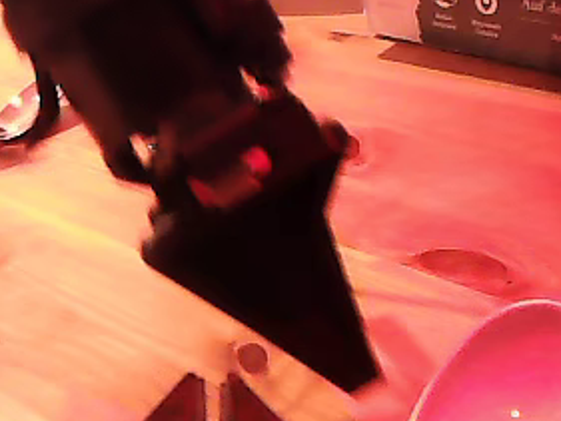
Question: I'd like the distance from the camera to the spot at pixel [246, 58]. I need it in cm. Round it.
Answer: About 25 cm

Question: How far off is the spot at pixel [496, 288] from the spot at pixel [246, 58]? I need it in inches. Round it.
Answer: About 7 in

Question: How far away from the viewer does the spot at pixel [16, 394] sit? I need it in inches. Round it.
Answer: About 14 in

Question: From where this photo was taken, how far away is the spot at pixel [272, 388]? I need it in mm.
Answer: About 340 mm

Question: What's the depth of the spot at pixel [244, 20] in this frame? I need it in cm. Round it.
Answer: About 24 cm

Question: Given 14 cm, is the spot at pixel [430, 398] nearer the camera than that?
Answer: No

